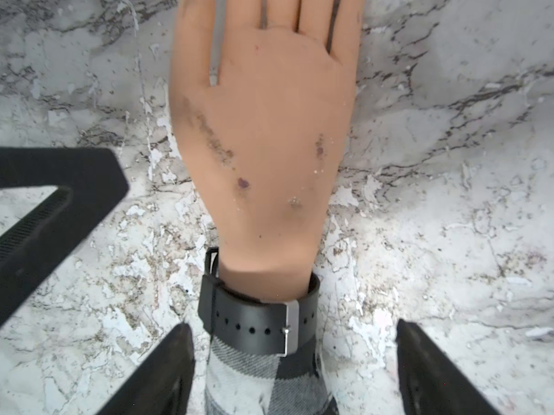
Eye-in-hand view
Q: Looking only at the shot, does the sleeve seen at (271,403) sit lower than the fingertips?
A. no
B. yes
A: B
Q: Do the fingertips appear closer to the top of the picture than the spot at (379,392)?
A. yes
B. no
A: A
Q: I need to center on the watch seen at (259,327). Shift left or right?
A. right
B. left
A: B
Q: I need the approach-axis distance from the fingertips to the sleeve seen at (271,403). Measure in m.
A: 0.014m
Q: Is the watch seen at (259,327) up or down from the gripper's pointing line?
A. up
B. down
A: B
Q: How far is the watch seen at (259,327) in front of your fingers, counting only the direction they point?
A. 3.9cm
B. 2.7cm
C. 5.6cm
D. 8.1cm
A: B
